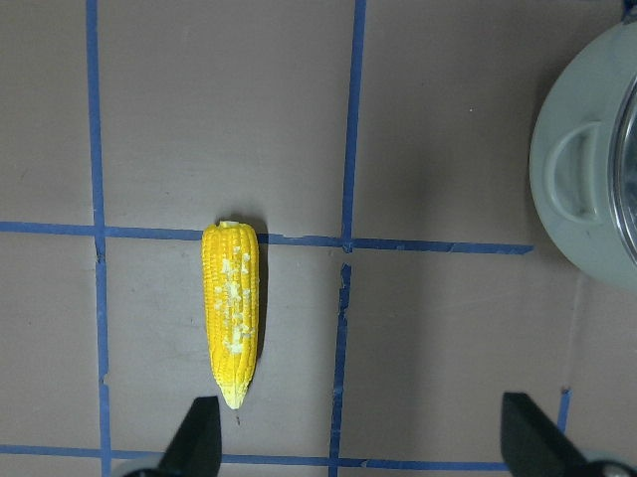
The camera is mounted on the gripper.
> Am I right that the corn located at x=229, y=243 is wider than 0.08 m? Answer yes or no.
No
